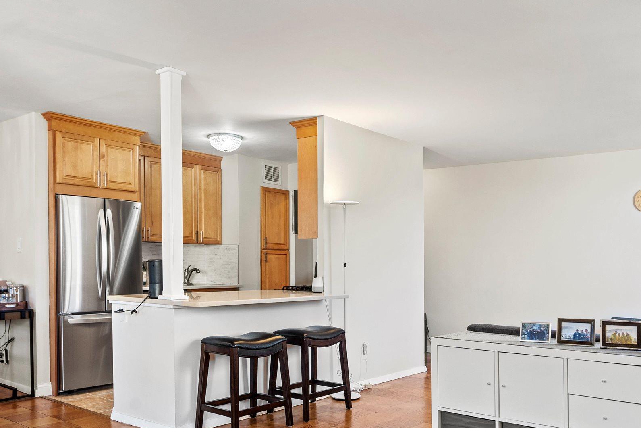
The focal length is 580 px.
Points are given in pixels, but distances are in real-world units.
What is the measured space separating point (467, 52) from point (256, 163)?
4.41 metres

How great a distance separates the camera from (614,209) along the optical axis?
6.63 meters

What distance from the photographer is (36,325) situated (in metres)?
5.54

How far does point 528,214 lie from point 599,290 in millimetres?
1326

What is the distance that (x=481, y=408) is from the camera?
281 centimetres

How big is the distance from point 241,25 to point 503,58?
1.67 m

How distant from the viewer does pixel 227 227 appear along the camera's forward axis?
7.41 m

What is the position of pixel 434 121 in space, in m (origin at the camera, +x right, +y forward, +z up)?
(1.09, 5.46, 0.85)

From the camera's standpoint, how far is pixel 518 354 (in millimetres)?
2681

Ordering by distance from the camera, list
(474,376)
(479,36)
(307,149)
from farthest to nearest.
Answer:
(307,149) > (479,36) > (474,376)

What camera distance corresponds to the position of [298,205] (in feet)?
18.2

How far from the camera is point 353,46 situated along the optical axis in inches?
147

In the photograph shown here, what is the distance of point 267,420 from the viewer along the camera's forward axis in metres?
4.40

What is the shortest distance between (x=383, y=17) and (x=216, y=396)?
2.95 m

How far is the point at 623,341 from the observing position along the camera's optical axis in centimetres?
246

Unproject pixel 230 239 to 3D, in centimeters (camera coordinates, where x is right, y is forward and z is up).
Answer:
(-110, 743, -35)

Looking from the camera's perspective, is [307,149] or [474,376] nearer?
[474,376]

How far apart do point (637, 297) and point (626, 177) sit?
1426mm

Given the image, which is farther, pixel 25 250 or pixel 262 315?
pixel 25 250

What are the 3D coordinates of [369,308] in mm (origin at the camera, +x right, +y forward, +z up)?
(506, 5697, -954)

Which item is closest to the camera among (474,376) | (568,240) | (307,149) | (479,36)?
(474,376)

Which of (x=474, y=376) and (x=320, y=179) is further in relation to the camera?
(x=320, y=179)

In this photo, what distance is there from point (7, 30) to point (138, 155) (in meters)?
2.71
